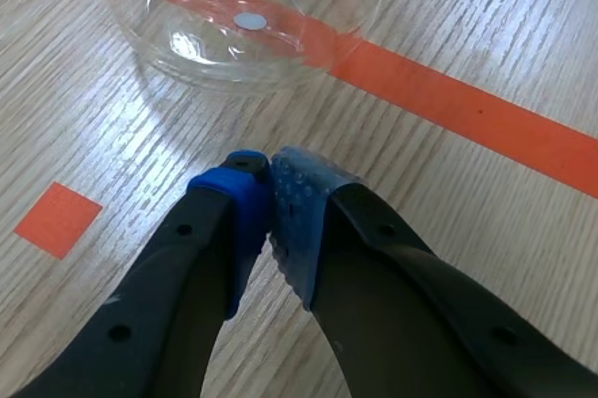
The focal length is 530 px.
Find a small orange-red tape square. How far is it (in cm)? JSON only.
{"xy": [62, 214], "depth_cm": 16.5}
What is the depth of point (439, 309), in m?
0.072
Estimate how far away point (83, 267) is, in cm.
15.6
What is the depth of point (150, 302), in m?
0.073
